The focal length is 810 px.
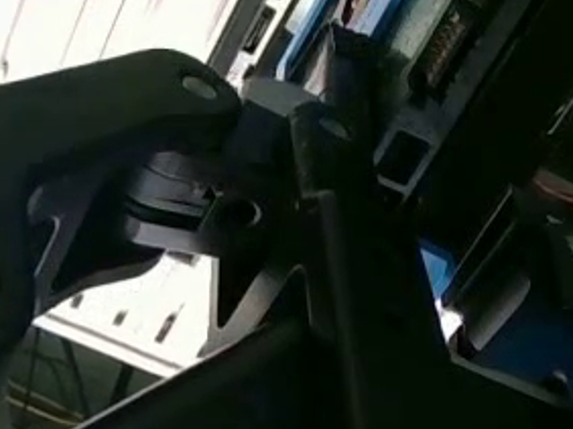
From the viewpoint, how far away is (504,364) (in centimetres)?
11.4

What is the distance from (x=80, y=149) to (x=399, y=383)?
0.04 m

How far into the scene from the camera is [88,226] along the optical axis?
102 millimetres

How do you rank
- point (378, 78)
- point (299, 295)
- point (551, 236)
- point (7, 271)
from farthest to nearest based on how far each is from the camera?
point (378, 78)
point (551, 236)
point (299, 295)
point (7, 271)

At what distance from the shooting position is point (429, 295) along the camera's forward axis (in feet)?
0.29

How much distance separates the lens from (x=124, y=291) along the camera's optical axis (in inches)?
28.29

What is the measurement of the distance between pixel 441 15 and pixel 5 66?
1.746ft

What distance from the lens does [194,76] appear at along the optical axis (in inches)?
4.47

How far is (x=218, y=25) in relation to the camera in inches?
22.26

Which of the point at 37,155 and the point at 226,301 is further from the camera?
the point at 226,301

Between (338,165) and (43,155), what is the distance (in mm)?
38

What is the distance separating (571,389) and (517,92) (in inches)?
1.93

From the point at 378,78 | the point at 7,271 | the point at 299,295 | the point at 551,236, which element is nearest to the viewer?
the point at 7,271

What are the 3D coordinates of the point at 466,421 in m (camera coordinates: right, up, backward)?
(0.017, -0.019, -0.075)

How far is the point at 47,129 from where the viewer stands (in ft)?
0.30

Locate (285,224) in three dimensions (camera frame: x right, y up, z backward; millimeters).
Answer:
(0, -1, -108)

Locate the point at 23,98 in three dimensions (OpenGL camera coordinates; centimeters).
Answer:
(-3.0, 1.3, -9.4)

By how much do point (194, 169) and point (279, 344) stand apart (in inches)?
1.31

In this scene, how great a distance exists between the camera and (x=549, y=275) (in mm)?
113

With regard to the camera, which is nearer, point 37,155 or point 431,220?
point 37,155

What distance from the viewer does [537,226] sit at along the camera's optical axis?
0.406 ft

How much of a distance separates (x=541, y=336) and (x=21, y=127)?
0.07 metres

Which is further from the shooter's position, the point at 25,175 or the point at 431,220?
the point at 431,220
